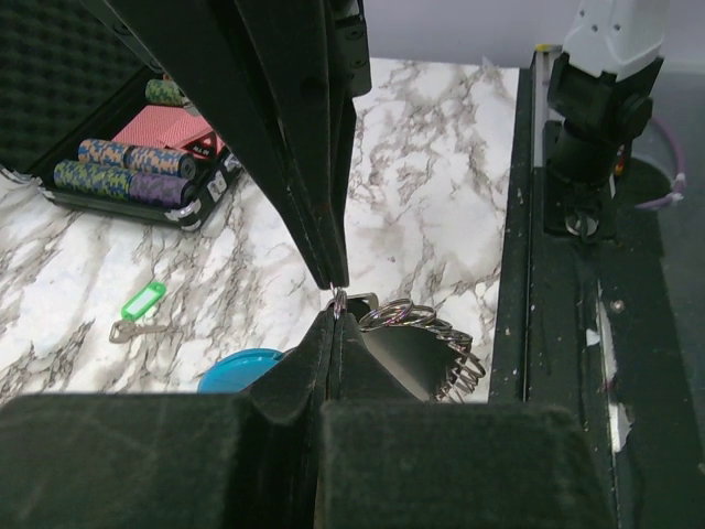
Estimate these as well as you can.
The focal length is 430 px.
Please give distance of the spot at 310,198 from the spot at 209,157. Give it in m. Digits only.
0.443
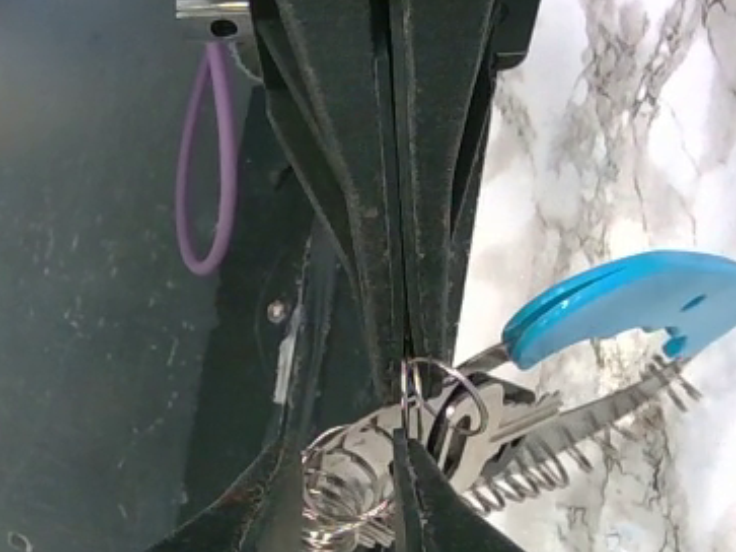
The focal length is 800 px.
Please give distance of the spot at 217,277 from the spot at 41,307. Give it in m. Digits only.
0.159
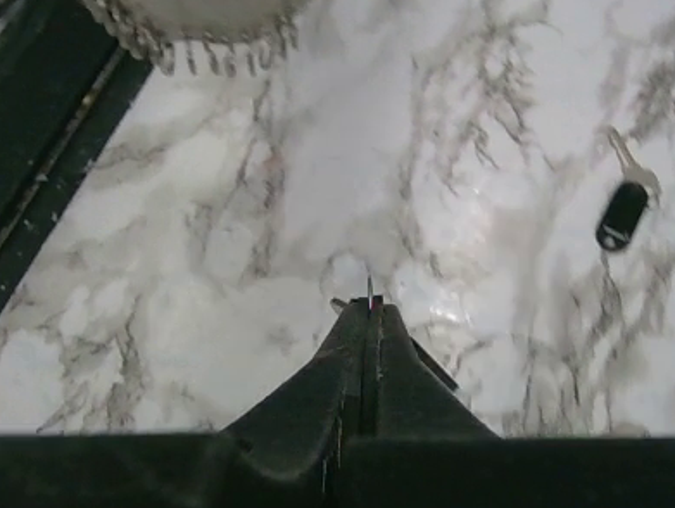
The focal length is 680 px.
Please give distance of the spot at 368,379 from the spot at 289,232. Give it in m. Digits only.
0.290
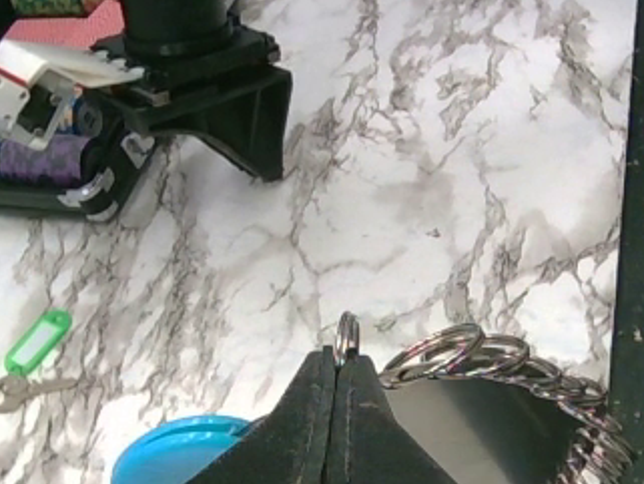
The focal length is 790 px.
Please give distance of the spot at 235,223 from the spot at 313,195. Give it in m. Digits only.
0.054
